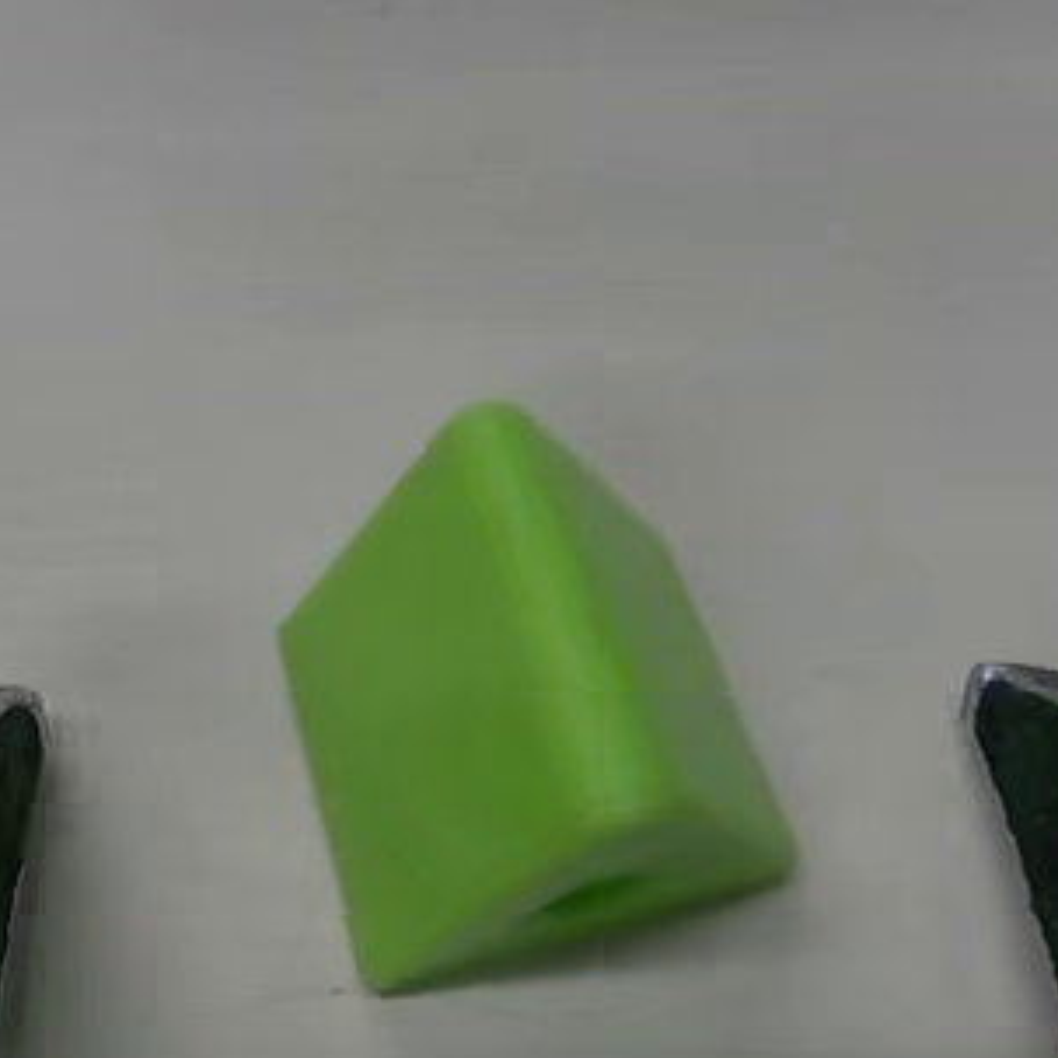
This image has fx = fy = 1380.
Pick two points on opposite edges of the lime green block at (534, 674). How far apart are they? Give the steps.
True span ~ 2.8 cm
Edge pixels: (304, 750), (699, 621)
Span in pixels = sqrt((699 - 304)**2 + (750 - 621)**2) = 416 px
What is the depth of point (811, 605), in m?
0.107
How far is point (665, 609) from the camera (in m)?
0.086
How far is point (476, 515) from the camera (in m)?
0.081
